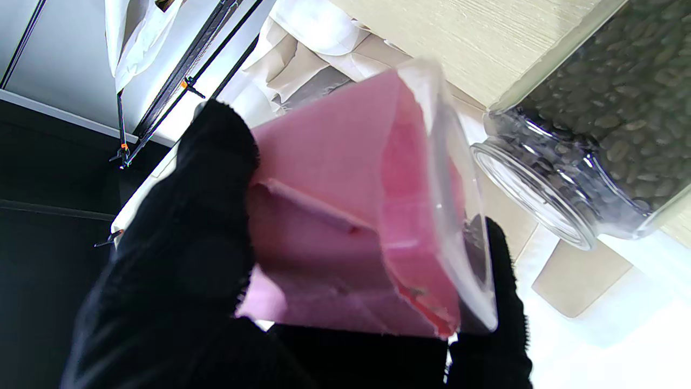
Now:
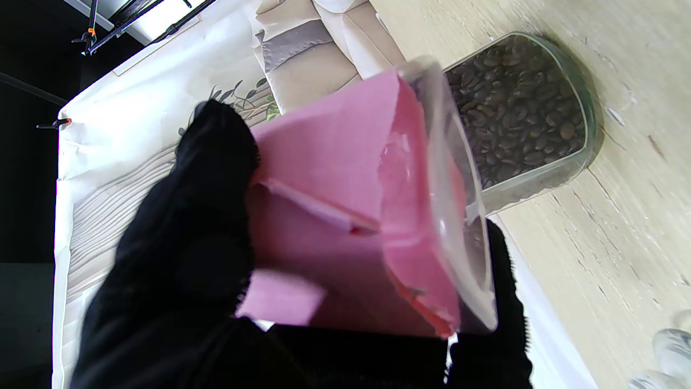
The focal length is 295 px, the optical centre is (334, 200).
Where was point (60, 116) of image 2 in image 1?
[113, 230]
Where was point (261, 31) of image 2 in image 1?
[276, 95]
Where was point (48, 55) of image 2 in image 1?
[89, 180]
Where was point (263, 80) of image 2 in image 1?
hidden
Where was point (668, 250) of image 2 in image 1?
out of view
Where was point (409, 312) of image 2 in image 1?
on the gripper
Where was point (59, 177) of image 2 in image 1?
hidden
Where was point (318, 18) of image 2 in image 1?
[328, 65]
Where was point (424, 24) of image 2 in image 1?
[463, 22]
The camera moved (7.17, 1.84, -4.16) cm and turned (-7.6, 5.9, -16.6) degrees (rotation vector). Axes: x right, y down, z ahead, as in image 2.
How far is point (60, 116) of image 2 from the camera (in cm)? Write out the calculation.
Match in image 1: (113, 230)
Lens distortion: small
With the camera's turn undone = (113, 230) rotated by (7.6, -5.9, 16.6) degrees = (66, 117)
Shift in x = 66 − 60 = 6 px, too small to triangulate
Depth by eye ≈ 121.2 cm
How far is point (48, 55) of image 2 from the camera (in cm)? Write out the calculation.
Match in image 1: (89, 180)
Lens distortion: small
With the camera's turn undone = (89, 180) rotated by (7.6, -5.9, 16.6) degrees = (47, 52)
Shift in y = 52 − 55 = -3 px, too small to triangulate
Depth by eye ≈ 242.0 cm
